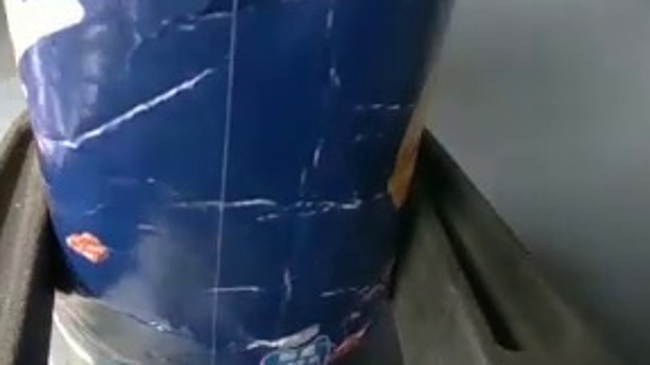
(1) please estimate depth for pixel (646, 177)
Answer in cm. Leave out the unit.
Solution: 20.9
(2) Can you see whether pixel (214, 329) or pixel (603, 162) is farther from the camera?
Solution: pixel (603, 162)
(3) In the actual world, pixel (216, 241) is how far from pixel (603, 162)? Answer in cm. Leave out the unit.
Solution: 15.3
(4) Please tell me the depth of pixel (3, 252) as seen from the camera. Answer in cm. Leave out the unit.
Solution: 8.8
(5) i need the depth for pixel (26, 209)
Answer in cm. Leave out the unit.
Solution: 9.3
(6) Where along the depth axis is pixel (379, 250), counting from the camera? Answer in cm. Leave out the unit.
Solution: 10.0
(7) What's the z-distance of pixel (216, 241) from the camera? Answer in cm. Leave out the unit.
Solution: 8.5
